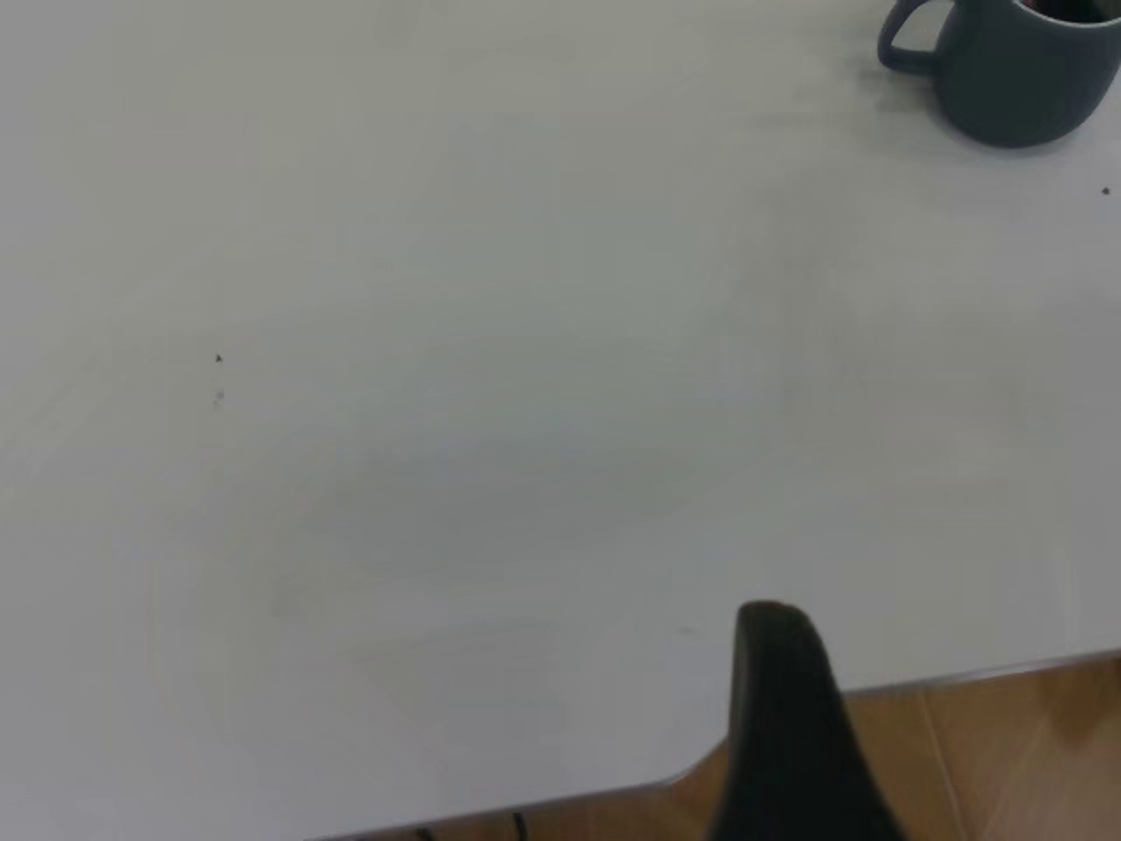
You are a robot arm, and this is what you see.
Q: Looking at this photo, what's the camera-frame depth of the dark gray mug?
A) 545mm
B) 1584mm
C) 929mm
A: A)
